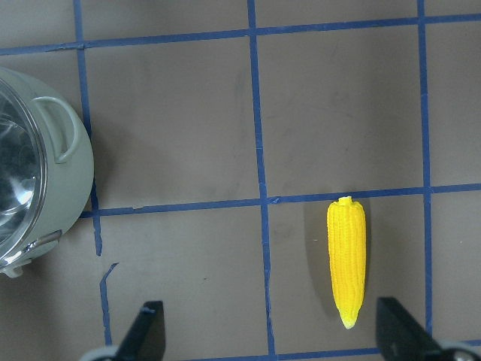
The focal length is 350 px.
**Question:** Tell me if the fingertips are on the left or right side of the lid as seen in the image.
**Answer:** Right

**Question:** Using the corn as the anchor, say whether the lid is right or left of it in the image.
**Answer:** Left

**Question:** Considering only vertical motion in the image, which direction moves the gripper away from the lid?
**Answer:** Down

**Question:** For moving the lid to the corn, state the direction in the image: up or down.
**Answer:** Down

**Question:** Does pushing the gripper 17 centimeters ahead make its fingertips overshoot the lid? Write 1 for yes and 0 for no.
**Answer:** 0

